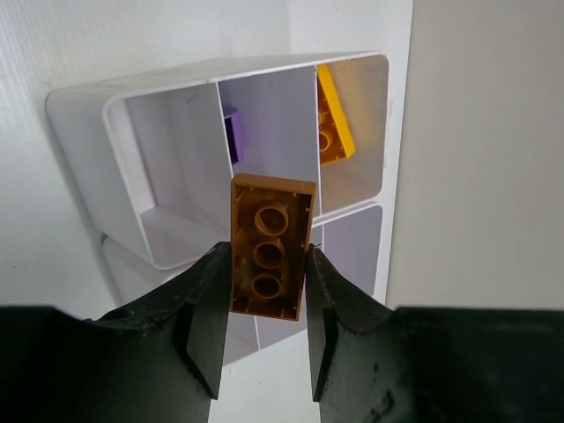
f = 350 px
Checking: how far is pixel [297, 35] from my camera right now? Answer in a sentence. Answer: Pixel [297, 35] has a depth from the camera of 33.5 cm.
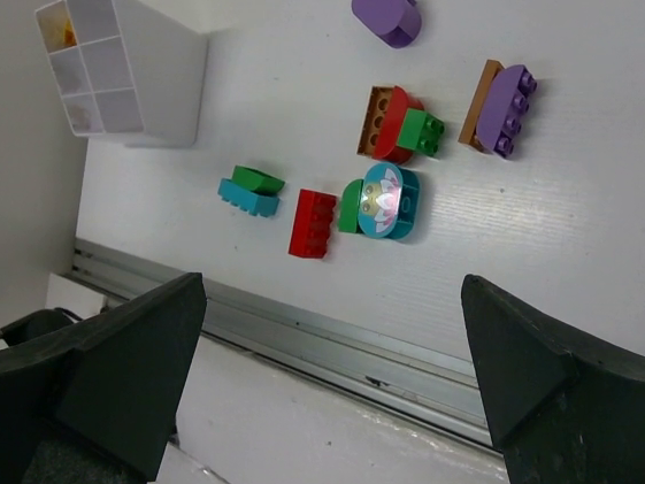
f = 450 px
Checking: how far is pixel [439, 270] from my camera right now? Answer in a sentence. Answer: Pixel [439, 270] has a depth from the camera of 36.7 cm.
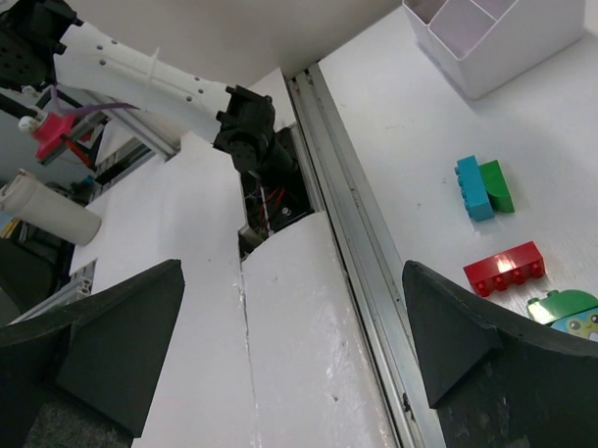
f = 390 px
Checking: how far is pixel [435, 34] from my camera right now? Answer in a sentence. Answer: Pixel [435, 34] has a depth from the camera of 47.5 cm.
